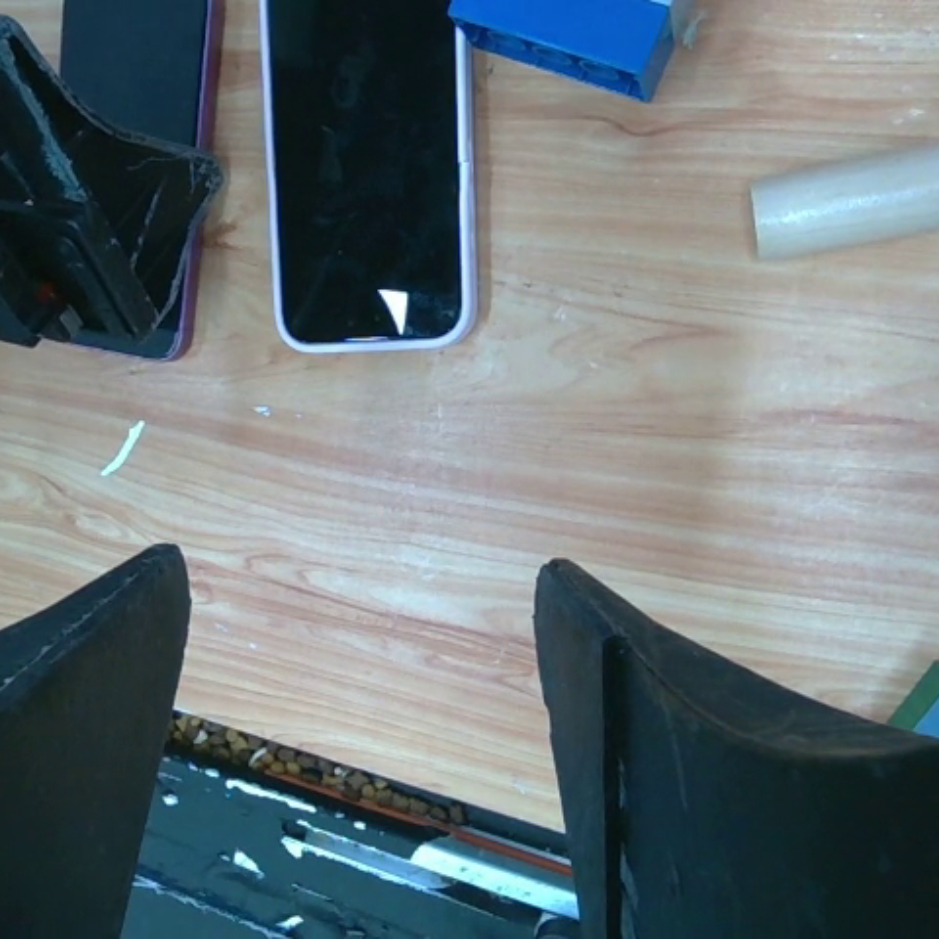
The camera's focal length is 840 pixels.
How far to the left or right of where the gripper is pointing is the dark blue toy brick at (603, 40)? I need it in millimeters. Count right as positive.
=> +67
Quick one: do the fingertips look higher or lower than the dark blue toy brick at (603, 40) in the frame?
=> lower
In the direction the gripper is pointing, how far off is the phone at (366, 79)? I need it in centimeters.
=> 20.5
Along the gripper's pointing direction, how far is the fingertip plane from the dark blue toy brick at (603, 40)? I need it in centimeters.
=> 16.7
